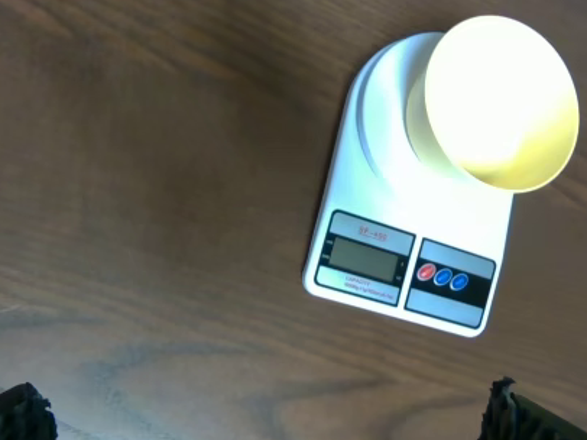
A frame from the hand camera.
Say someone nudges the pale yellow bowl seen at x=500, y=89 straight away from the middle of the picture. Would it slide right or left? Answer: right
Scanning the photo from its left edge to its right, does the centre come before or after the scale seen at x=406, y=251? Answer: before
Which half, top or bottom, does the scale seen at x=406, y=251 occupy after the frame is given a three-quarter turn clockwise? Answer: top
